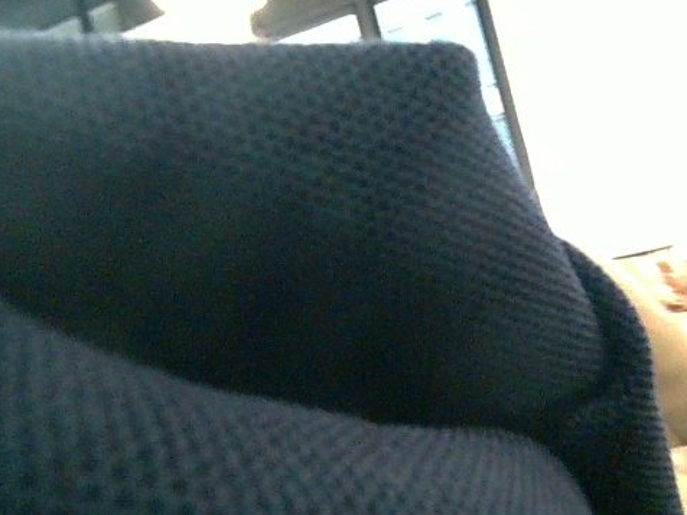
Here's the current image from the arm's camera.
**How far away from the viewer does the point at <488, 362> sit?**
6.4 cm

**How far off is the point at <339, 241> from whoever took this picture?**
6.0 cm

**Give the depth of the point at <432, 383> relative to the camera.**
6.6 cm

